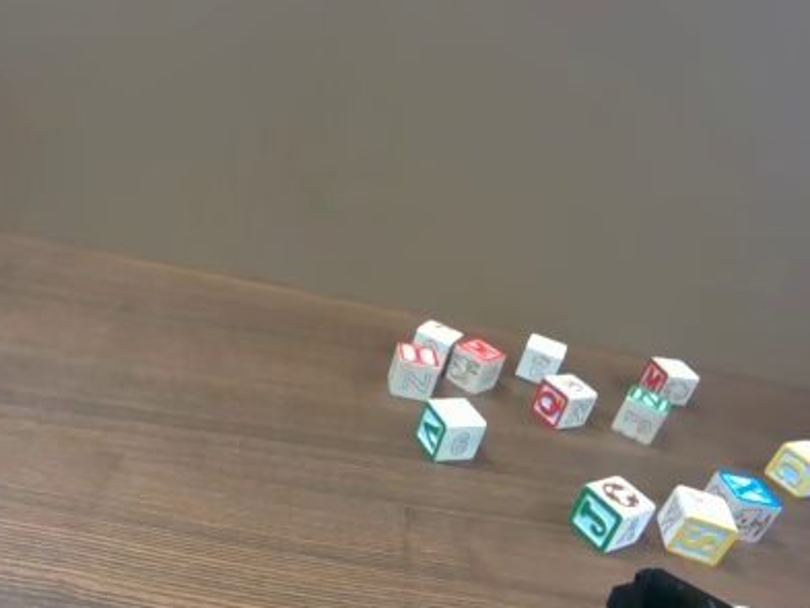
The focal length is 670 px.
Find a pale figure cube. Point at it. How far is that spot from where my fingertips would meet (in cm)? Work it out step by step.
Where the fingertips would meet: pixel (302, 605), depth ≈ 9.5 cm
Pale figure cube: pixel (697, 524), depth ≈ 38.4 cm
Forward = object depth − fingertip depth = 38.4 − 9.5 = 28.9 cm
Right of the fingertips ≈ 22.6 cm
Down from the fingertips ≈ 5.7 cm
Total distance = √(forward² + right² + down²) = √(28.9² + 22.6² + 5.7²) = 37.1 cm
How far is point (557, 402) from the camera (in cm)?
48.9
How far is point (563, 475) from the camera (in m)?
0.437
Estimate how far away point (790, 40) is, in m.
0.515
